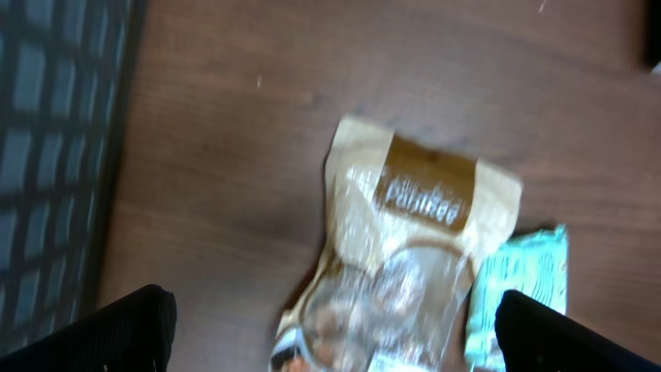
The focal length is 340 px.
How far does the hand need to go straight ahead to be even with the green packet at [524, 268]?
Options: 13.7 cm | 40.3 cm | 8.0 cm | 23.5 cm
13.7 cm

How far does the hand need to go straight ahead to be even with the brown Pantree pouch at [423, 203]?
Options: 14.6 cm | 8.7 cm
14.6 cm

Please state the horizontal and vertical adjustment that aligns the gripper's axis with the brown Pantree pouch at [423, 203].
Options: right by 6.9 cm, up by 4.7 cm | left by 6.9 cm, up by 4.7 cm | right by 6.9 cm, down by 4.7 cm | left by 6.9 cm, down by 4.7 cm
right by 6.9 cm, down by 4.7 cm

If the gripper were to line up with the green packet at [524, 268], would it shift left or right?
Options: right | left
right

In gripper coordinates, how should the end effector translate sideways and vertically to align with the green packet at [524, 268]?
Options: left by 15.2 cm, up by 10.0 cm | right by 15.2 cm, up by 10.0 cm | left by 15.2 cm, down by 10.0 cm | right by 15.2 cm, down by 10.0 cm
right by 15.2 cm, down by 10.0 cm

